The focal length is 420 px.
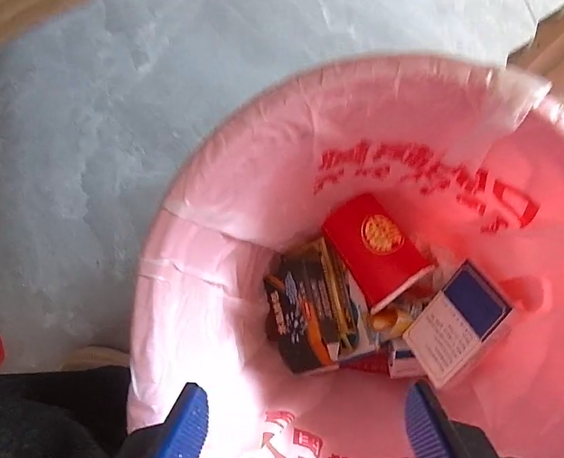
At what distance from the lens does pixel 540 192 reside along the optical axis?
0.210m

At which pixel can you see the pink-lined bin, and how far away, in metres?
(201, 286), 0.213 metres

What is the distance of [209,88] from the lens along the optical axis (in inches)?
18.45

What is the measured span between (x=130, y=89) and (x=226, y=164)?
1.224 feet

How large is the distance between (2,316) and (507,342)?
0.579m

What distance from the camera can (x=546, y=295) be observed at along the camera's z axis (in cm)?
23.6

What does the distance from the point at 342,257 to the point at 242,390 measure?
0.476 ft

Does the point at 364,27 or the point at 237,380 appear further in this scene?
the point at 364,27

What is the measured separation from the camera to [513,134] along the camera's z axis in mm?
185

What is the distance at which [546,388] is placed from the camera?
213 mm

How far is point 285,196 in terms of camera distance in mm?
263

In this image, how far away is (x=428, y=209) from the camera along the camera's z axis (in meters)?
0.312

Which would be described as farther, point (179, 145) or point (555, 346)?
point (179, 145)

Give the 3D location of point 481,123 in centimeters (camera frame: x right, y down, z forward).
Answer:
(9.6, -5.4, 18.6)

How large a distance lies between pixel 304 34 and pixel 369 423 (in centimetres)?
42.3

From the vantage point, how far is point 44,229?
1.541 feet

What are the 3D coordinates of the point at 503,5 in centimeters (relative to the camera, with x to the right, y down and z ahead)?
(28.7, -31.5, 45.4)

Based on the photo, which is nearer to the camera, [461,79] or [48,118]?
[461,79]
